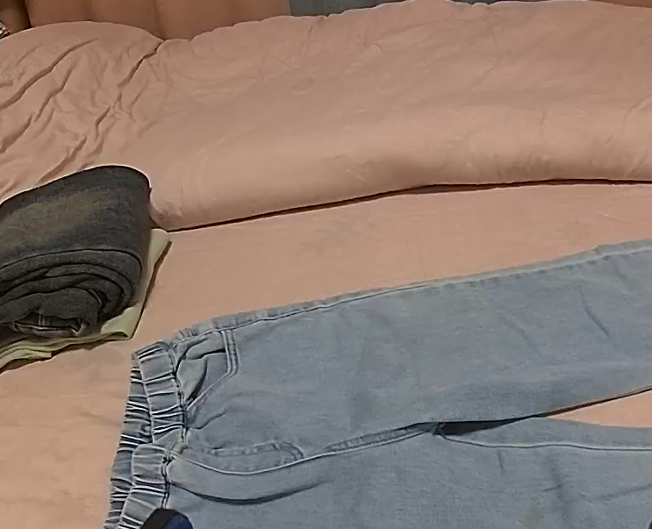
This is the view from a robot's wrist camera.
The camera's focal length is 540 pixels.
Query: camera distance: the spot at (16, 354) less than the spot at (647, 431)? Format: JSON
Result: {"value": false}
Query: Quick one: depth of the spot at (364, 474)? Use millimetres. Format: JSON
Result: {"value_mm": 332}
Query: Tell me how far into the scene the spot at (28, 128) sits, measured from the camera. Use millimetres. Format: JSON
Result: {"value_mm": 844}
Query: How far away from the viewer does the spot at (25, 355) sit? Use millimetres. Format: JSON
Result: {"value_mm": 532}
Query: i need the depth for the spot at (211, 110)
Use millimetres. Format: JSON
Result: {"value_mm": 852}
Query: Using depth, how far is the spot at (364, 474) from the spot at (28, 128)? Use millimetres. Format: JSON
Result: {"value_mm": 858}
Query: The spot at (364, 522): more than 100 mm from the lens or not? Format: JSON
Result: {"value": true}
